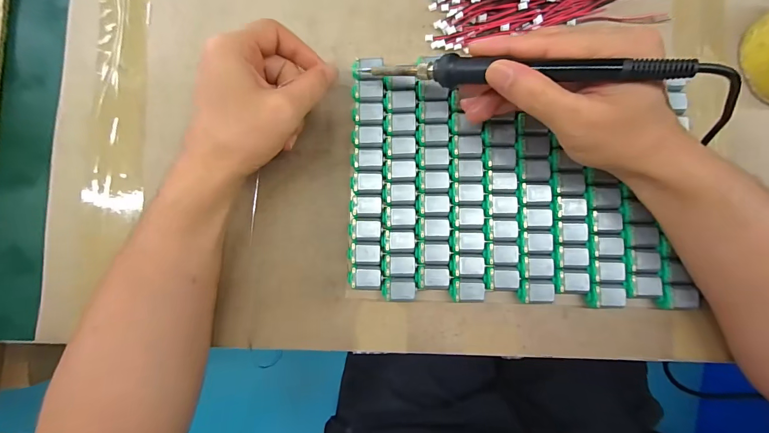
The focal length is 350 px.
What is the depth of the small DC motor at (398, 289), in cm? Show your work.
Edges: (381, 289), (416, 290)
Physical size ~ 2.8 cm
Size in pixels = sqrt((416 - 381)**2 + (290 - 289)**2) = 35 px
Distance = focal length * physical size / size in pixels = 350 * 2.8 / 35 = 28.0 cm
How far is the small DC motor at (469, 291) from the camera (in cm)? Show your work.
Edges: (448, 290), (485, 290)
Physical size ~ 3.0 cm
Size in pixels = 485 - 448 = 37 px
Distance = focal length * physical size / size in pixels = 350 * 3.0 / 37 = 28.4 cm
